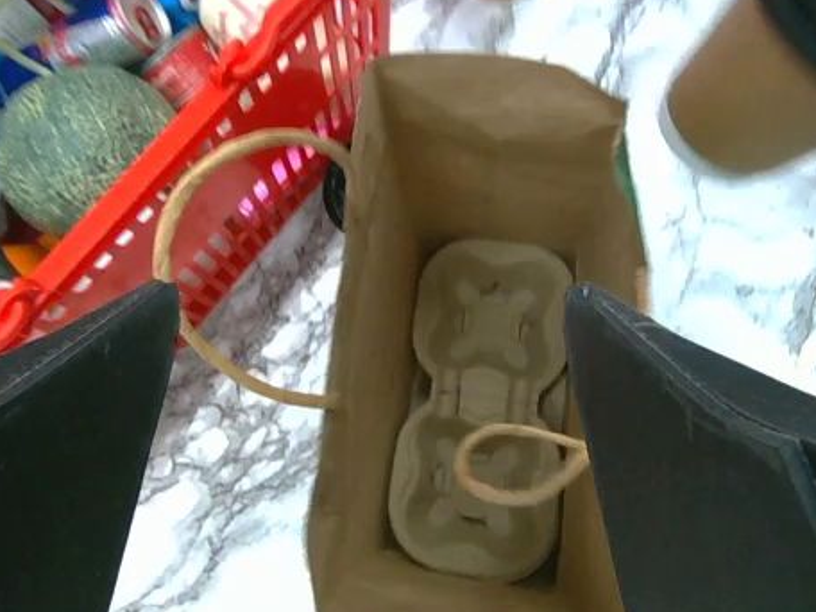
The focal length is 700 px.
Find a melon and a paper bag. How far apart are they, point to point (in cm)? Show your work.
Melon: at (74, 127), depth ≈ 42.3 cm
Paper bag: at (475, 145), depth ≈ 34.2 cm
Gap in the image plane ≈ 23.5 cm
Depth gap = 42.3 − 34.2 = 8.1 cm
Distance = √(gap in the image plane² + depth gap²) = √(23.5² + 8.1²) = 24.9 cm
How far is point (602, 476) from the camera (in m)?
0.124
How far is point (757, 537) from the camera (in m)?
0.071
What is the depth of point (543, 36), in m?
0.602
